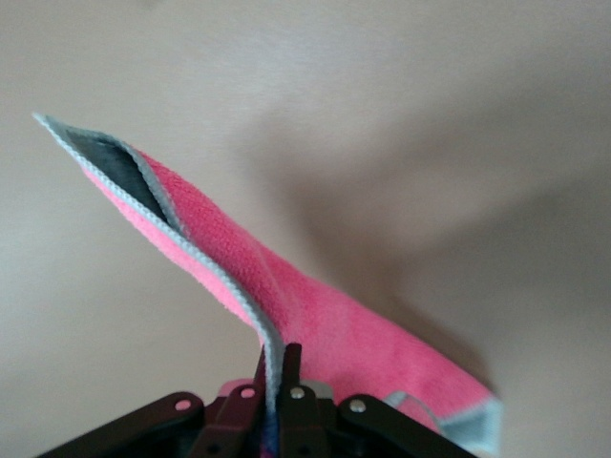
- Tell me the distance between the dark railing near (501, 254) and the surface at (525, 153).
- This image doesn't seem to have a dark railing in it.
